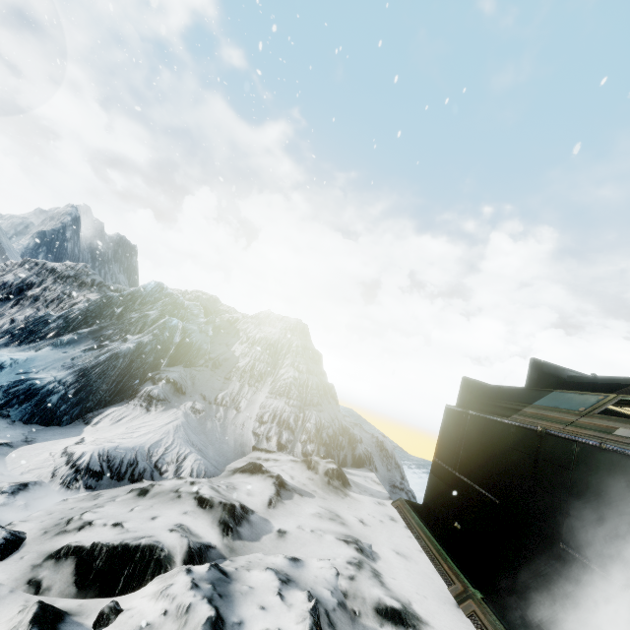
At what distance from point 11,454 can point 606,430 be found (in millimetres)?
10831

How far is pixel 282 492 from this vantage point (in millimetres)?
6645

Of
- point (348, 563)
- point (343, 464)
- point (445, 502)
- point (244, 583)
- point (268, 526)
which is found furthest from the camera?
point (343, 464)

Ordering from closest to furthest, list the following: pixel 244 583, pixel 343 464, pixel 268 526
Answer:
1. pixel 244 583
2. pixel 268 526
3. pixel 343 464

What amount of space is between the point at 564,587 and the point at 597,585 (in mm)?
499

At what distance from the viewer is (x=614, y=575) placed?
3596 mm

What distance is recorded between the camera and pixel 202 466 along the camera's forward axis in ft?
25.0

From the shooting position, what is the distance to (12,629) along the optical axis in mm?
2713

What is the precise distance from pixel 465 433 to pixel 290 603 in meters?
5.54

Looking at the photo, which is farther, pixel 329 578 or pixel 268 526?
pixel 268 526

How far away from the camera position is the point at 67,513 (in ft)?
16.7

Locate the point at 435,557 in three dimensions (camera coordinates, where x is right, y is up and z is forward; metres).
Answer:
(2.22, -4.47, 5.80)

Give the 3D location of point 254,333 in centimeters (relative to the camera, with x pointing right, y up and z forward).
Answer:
(-280, -84, 1456)

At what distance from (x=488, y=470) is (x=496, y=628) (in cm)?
256

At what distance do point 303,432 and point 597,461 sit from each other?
788 cm

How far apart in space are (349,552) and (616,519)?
3575 mm

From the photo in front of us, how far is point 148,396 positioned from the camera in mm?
9633

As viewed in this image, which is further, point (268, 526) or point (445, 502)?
point (445, 502)

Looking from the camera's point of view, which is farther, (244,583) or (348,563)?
(348,563)

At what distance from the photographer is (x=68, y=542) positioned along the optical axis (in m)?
4.16

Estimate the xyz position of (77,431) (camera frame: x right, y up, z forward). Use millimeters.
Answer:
(-6049, -2968, 8016)

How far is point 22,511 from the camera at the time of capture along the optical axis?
5.15 metres

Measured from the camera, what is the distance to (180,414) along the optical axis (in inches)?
376
